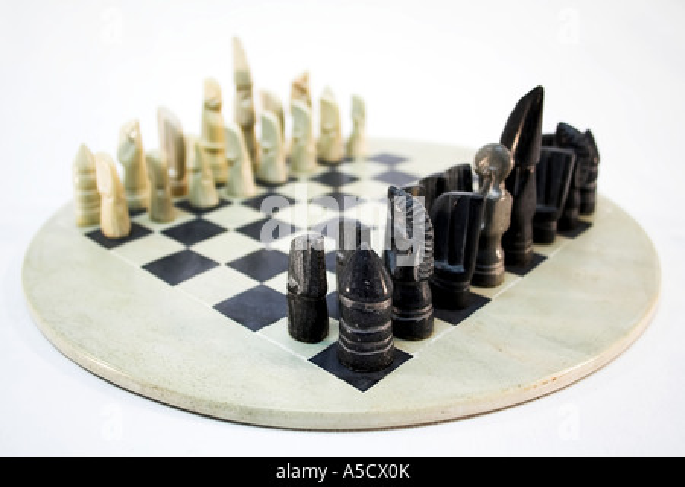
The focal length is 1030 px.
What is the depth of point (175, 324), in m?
0.460
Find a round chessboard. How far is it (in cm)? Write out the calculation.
Position in the image: (238, 309)
Edges: (28, 300), (653, 309)
Span in pixels = √((653 − 28)² + (309 − 300)²) = 625 px
Actual span ≈ 28.2 cm
Distance from the camera = focal length × actual span ÷ span in pixels = 1030 × 28.2 ÷ 625 = 46.5 cm
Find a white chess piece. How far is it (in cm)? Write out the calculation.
Position in the image: (213, 131)
Edges: (209, 78), (218, 183)
Span in pixels = √((218 − 209)² + (183 − 78)²) = 105 px
Actual span ≈ 6.1 cm
Distance from the camera = focal length × actual span ÷ span in pixels = 1030 × 6.1 ÷ 105 = 59.8 cm
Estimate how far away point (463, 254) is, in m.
0.460
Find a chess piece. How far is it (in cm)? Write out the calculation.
Position in the image: (522, 174)
Edges: (516, 265), (528, 92)
Span in pixels = √((528 − 516)² + (265 − 92)²) = 173 px
Actual span ≈ 8.3 cm
Distance from the camera = focal length × actual span ÷ span in pixels = 1030 × 8.3 ÷ 173 = 49.4 cm
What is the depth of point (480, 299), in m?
0.479
